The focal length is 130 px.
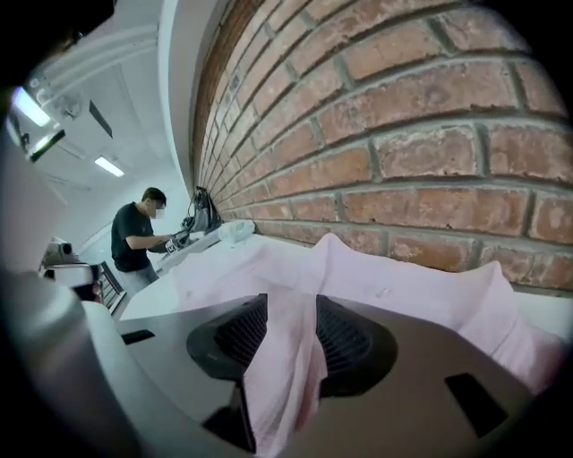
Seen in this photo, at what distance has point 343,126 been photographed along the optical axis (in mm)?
138

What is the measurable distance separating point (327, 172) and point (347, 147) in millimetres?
49

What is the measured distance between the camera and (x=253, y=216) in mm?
486

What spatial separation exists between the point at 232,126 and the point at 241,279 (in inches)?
15.85

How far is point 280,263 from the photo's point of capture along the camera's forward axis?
0.825 ft

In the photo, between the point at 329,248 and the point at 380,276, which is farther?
the point at 329,248

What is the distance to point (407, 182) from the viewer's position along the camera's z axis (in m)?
0.116

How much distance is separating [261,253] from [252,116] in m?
0.315

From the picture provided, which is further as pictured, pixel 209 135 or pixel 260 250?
pixel 209 135

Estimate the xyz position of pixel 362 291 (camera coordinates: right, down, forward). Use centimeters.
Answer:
(8.1, 6.8, 13.2)

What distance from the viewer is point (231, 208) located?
0.676 metres

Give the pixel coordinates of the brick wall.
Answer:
[431, 117]

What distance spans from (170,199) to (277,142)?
3506 mm

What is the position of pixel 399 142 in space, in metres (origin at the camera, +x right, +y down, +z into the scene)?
(0.115, -0.091, 0.103)

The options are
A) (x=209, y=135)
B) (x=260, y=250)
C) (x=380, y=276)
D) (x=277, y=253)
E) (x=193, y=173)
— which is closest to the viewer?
(x=380, y=276)

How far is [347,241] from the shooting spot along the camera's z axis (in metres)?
0.220

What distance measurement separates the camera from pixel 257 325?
0.086 m

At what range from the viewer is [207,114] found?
401 millimetres
